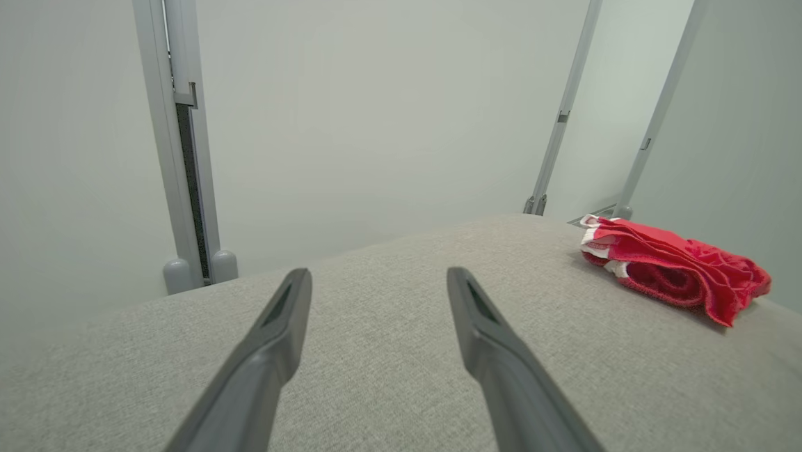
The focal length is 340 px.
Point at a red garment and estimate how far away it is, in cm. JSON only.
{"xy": [676, 268], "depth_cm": 30.2}
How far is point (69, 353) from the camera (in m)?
0.21
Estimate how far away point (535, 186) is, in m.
1.14
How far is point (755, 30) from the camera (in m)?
0.76
